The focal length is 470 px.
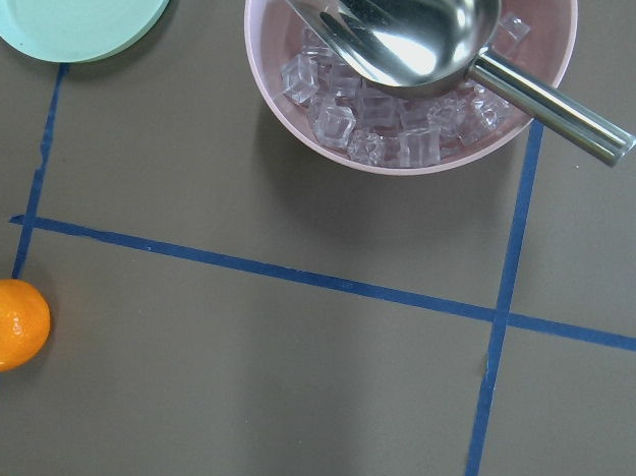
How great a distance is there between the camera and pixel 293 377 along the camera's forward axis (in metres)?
0.380

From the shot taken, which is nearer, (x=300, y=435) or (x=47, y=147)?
(x=300, y=435)

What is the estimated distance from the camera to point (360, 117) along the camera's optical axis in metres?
0.334

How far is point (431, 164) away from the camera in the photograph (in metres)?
0.319

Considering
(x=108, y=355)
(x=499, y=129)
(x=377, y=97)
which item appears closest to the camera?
(x=499, y=129)

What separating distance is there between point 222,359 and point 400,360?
0.473 ft

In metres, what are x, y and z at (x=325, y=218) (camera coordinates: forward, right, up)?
(0.384, 0.006, 0.016)

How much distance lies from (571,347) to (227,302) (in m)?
0.271

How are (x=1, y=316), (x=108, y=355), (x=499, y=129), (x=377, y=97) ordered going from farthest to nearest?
(x=108, y=355)
(x=1, y=316)
(x=377, y=97)
(x=499, y=129)

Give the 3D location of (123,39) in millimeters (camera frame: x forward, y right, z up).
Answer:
(400, -166, 170)

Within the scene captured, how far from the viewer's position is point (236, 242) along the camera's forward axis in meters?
0.391

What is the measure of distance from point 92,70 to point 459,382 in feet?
1.332

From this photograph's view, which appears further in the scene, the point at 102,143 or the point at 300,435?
the point at 102,143

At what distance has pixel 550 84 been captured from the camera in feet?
0.911

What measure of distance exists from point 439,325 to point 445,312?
0.037 feet

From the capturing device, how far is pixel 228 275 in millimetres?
390

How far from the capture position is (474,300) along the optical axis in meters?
0.367

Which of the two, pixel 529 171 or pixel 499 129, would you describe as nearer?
pixel 499 129

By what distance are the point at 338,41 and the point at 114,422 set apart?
34.8cm

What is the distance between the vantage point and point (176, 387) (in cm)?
39.0

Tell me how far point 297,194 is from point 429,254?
11.7 centimetres

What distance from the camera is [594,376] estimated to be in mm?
355

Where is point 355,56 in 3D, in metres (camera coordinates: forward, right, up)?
(0.290, 0.023, 0.112)
